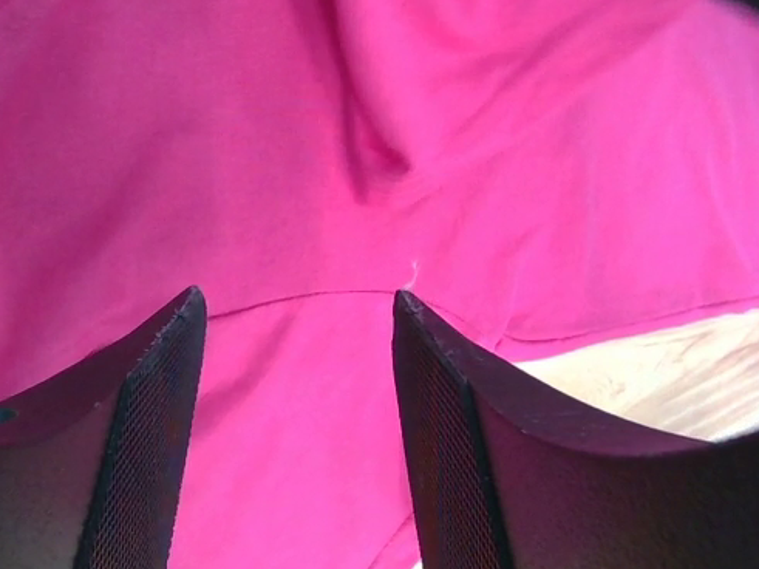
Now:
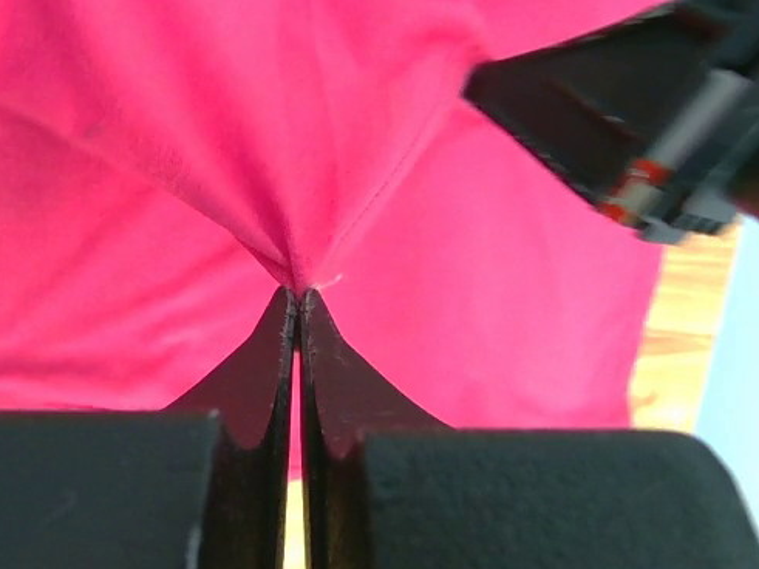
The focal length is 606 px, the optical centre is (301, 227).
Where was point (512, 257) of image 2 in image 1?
[728, 133]
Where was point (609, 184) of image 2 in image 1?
moved
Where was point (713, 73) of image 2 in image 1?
out of view
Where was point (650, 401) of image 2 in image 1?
out of view
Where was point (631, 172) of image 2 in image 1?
out of view
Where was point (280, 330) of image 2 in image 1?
on the gripper
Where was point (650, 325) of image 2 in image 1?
out of view
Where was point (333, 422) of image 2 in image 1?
on the gripper
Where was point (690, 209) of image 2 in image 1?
out of view
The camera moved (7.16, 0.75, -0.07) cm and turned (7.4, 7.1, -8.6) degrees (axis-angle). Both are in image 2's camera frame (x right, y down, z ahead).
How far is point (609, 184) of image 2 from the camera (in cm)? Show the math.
Same point in image 1: it moved, so can't triangulate
Depth by eye: about 18.5 cm
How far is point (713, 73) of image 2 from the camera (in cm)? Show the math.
Same point in image 1: out of view, so can't triangulate
Depth by eye: about 16.2 cm
